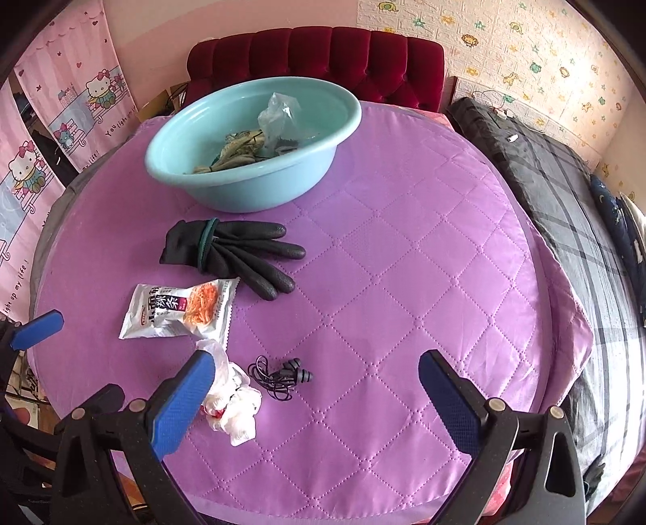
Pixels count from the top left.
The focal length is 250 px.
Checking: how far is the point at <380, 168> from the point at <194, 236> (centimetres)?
about 25.2 cm

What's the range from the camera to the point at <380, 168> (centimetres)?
about 31.2 cm

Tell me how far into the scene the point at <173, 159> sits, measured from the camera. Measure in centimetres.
about 26.2 cm

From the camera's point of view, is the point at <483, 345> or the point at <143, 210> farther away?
the point at <143, 210>

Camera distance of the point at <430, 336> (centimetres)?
about 20.8 cm

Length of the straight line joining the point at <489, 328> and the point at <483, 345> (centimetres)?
about 2.0 cm

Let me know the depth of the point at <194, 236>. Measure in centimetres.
about 22.5 cm

